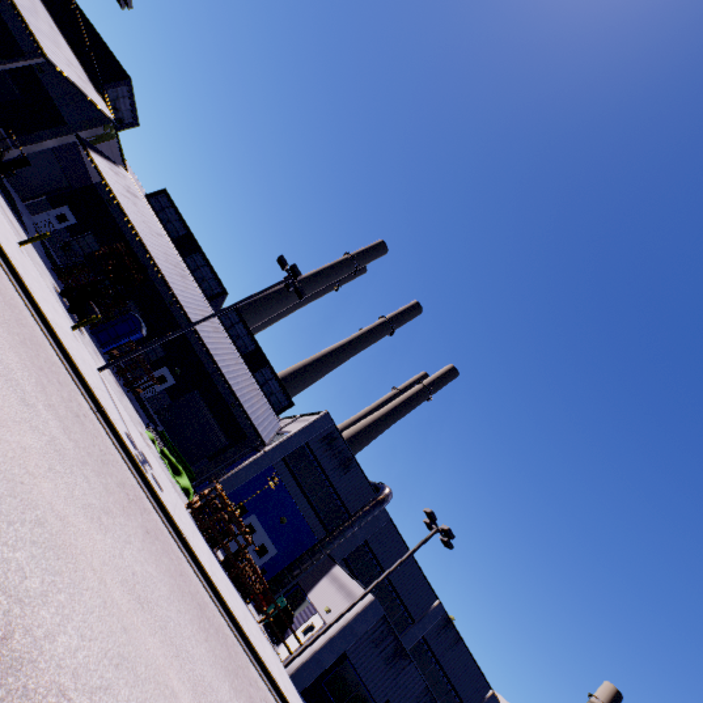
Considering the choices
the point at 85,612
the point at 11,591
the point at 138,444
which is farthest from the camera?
the point at 138,444

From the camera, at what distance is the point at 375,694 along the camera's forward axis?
19465 millimetres

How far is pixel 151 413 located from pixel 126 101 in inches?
925

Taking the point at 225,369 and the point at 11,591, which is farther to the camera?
the point at 225,369

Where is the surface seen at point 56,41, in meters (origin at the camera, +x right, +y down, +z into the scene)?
(-17.95, -18.83, 26.46)

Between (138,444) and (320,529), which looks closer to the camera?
(138,444)

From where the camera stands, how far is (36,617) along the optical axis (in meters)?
4.30

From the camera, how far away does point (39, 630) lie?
423cm

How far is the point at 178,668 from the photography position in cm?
719

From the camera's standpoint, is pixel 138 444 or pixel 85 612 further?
pixel 138 444

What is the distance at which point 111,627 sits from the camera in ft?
18.9

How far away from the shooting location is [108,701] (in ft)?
15.1

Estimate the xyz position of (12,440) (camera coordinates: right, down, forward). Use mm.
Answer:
(-5130, 1363, 6363)

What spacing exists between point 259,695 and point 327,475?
1682cm

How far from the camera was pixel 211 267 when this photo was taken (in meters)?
38.7

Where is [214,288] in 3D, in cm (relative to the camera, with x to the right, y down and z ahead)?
(-1255, -563, 3862)

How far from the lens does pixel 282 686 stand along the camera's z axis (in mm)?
14689

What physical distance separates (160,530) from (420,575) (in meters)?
23.0

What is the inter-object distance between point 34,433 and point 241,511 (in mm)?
20654

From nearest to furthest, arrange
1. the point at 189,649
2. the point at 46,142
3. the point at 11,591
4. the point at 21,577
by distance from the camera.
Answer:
the point at 11,591
the point at 21,577
the point at 189,649
the point at 46,142

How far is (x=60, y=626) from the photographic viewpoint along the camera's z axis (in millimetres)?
4615

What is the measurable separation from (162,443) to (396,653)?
58.3ft

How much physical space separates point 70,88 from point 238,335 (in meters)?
20.6
